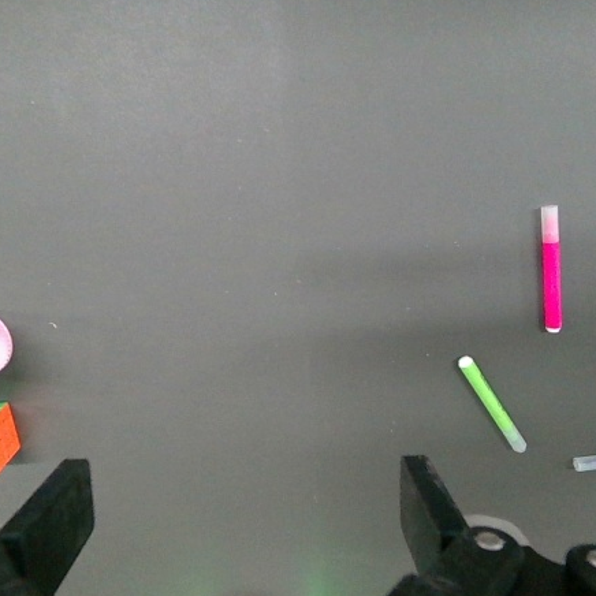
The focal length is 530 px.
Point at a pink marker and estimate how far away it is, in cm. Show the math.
Location: (552, 295)
Opposite edges: (550, 205), (553, 332)
Apparent size = √((553 - 550)² + (332 - 205)²) = 127 px
Real size ≈ 13.1 cm
Depth = focal length · real size / apparent size = 530 · 13.1 / 127 = 54.7 cm
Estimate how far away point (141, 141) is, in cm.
50.7
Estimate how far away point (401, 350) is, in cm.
56.4
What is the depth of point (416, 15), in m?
0.473
